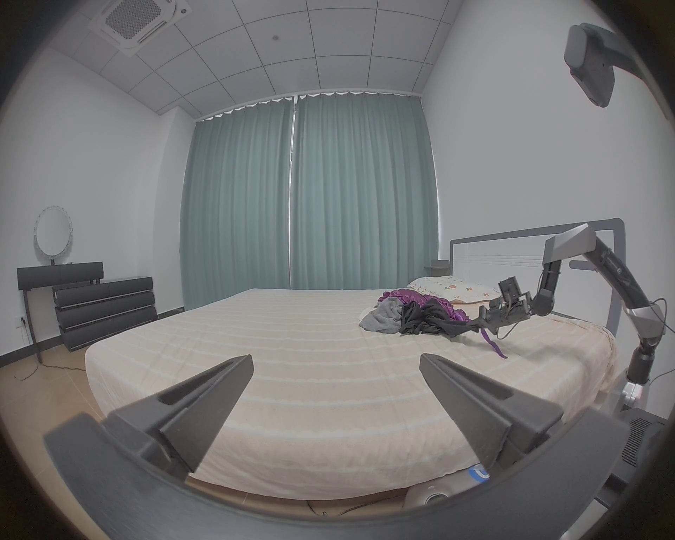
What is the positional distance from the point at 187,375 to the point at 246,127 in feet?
9.12

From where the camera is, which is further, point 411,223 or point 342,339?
point 411,223

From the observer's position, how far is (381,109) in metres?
1.80

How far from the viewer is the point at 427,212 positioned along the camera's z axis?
1895 millimetres

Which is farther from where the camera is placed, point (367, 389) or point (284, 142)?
point (284, 142)

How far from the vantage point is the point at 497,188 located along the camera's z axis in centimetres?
93.7

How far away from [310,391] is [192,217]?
2.67 m

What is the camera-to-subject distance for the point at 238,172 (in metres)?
1.93

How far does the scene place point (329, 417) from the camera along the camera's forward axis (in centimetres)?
28.8

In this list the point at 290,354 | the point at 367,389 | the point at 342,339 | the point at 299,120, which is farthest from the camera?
the point at 299,120

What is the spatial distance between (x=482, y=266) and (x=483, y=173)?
719mm

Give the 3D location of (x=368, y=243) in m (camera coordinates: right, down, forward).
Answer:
(0.341, -0.282, 1.936)

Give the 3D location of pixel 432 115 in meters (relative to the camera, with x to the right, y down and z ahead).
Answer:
(1.131, -1.828, 1.591)

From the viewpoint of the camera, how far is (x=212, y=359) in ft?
1.46

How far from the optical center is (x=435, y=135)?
1651 millimetres

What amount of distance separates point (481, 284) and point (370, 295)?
0.81 m

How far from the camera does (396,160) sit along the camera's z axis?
1855 mm

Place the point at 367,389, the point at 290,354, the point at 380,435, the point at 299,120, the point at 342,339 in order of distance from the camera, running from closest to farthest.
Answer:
the point at 380,435, the point at 367,389, the point at 290,354, the point at 342,339, the point at 299,120

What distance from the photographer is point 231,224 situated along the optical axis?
6.513 ft

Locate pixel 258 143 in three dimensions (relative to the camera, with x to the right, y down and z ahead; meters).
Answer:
(-0.977, -1.589, 1.895)

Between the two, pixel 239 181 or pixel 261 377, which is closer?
pixel 261 377

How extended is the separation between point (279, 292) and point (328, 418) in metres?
1.32

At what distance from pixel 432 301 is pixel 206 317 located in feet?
3.59
